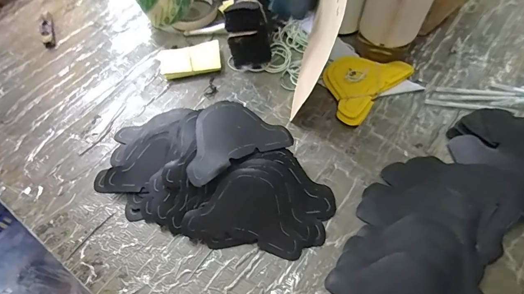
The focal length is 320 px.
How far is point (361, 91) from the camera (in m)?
0.47
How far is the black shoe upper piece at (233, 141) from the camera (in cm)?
38.7
